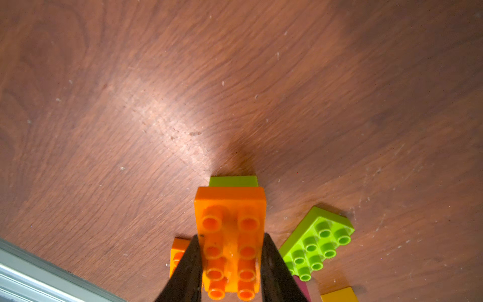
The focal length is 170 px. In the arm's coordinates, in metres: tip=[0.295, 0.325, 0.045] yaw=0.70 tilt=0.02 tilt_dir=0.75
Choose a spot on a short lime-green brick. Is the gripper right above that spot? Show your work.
Short lime-green brick: pixel (232, 181)
Where the gripper would land: (235, 244)
Offset right in the image ≈ -0.001 m
Offset up in the image ≈ 0.020 m
Image right, in the arm's axes = (cos(yaw), sin(yaw)) = (cos(0.70), sin(0.70)) = (0.765, 0.644)
Image up, in the arm's axes = (-sin(yaw), cos(yaw)) = (-0.644, 0.765)
Move = offset right × image right + offset up × image up = -0.001 × (0.765, 0.644) + 0.020 × (-0.644, 0.765) = (-0.014, 0.015) m
Target = tip + move = (0.295, 0.325) + (-0.014, 0.015) = (0.281, 0.340) m
Distance to move = √((-0.014)² + 0.015²) = 0.021 m
Lined up (within 0.02 m)? 0.021 ≥ 0.02, so no
